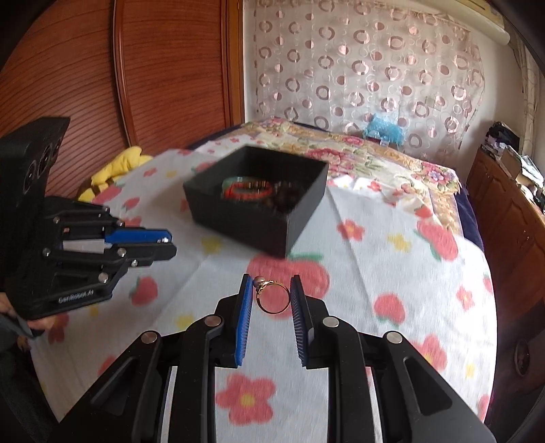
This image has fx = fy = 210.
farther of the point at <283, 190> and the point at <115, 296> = The point at <283, 190>
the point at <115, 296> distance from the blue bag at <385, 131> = 2.023 metres
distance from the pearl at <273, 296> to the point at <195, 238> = 0.115 metres
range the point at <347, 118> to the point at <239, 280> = 2.026 metres
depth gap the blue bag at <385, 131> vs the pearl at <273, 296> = 1.338 metres
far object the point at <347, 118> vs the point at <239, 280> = The point at <347, 118>
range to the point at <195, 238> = 0.233 metres
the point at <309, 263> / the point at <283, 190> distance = 0.102 metres
